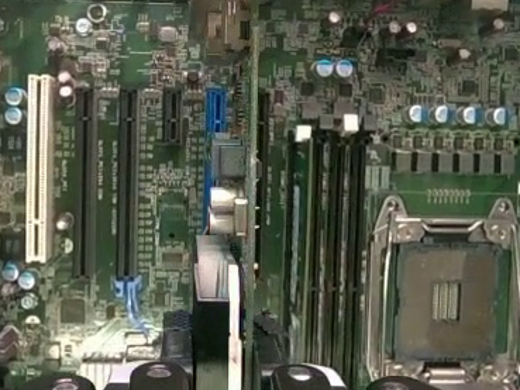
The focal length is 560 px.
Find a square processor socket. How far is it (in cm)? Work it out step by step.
Pixel: (446, 313)
Endpoints: (444, 361), (447, 246)
Size in the image = √((447 − 444)² + (361 − 246)²) = 115 px
True size ≈ 5.7 cm
Depth = focal length × true size / size in the image = 560 × 5.7 / 115 = 27.8 cm
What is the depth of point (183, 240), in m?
0.268
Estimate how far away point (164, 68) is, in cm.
26.6
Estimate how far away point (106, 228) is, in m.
0.266
